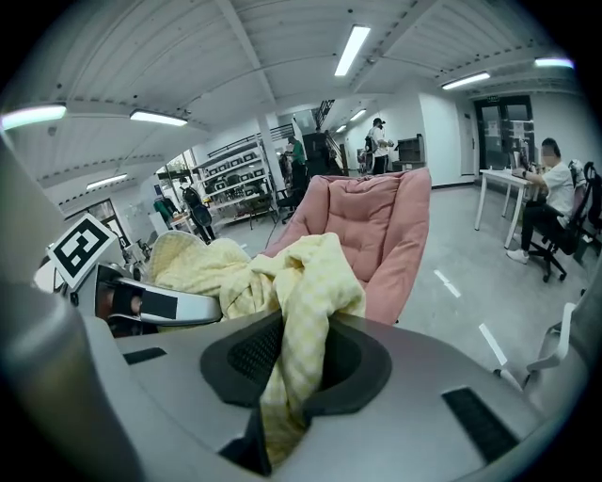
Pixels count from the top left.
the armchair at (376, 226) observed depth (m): 0.6
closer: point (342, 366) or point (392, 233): point (342, 366)
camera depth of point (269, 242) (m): 2.2
